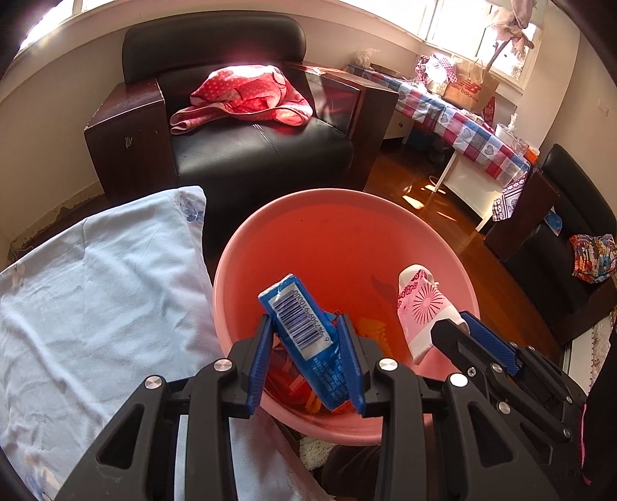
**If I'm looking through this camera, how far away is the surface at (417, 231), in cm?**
23.0cm

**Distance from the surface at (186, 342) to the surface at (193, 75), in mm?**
917mm

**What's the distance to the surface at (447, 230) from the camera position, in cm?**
106.9cm

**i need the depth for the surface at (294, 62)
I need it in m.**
0.752m

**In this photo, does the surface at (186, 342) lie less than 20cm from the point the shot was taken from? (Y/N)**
Y

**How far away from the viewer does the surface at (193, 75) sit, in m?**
0.591m

